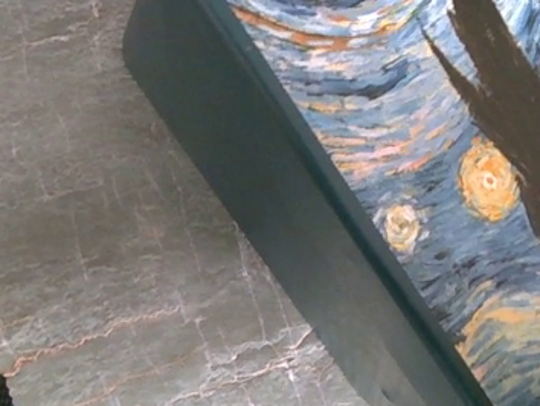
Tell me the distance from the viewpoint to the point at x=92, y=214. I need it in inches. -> It's 5.5 in away.
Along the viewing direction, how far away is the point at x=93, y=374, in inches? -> 5.5 in, roughly.
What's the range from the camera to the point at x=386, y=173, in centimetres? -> It's about 7.9 cm away.
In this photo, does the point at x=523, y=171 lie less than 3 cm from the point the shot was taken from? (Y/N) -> N
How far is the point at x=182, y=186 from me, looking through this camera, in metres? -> 0.146 m, roughly.
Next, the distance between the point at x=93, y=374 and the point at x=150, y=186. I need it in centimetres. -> Best guess: 4.4 cm.
